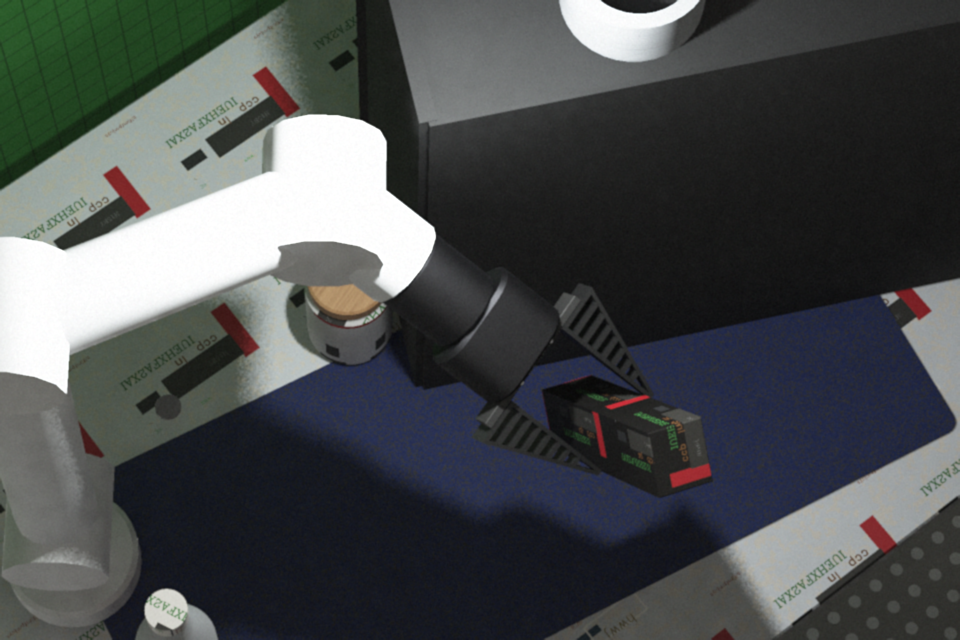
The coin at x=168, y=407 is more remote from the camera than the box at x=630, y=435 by 0.42 metres.
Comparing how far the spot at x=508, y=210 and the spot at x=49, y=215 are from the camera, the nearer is the spot at x=508, y=210.
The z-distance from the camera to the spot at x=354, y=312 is 2.15 metres.
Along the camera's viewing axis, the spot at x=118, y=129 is 2.32 metres out.
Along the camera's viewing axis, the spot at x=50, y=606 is 2.14 metres out.
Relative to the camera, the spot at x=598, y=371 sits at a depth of 2.26 metres.
